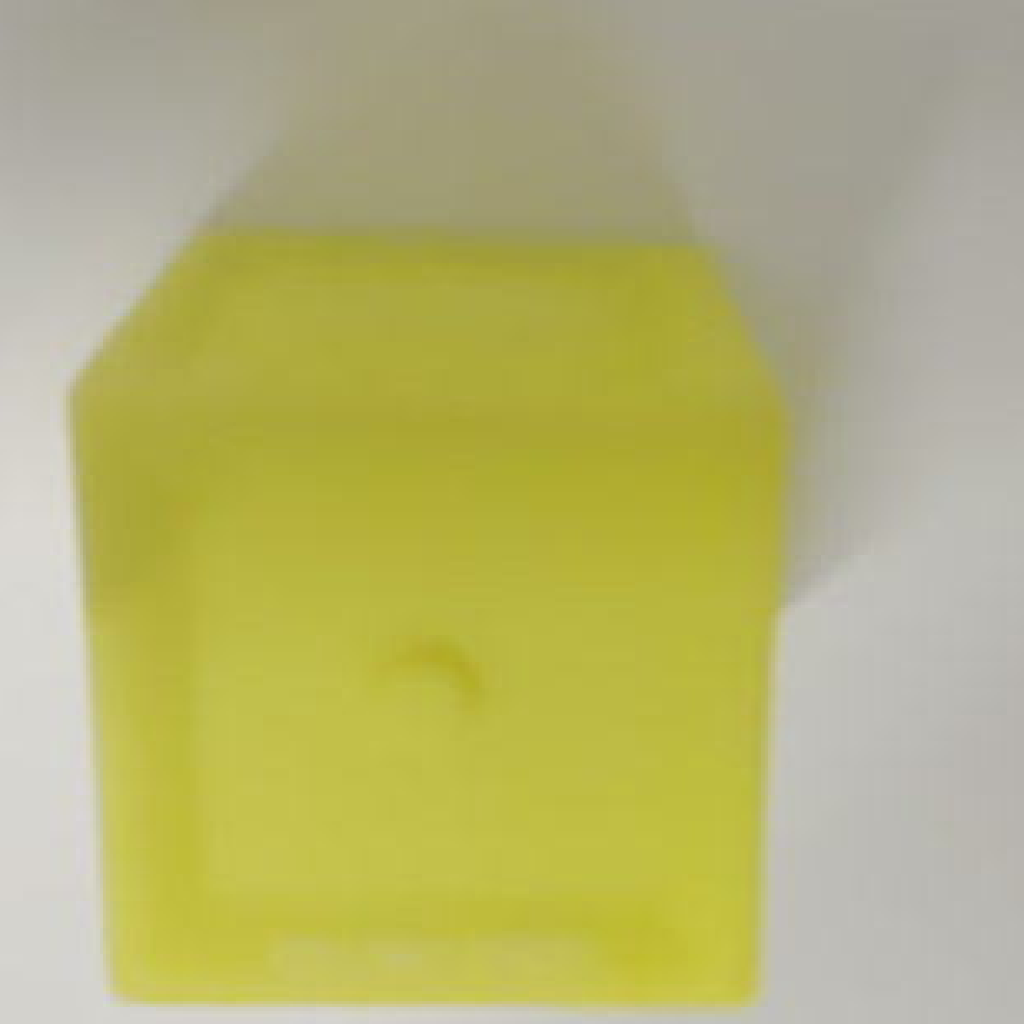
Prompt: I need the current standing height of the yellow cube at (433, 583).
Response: I'd say 5.3 centimeters.

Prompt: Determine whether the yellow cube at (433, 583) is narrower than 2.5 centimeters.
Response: no

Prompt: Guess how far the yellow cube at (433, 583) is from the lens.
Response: Estimated at 13.2 centimeters.

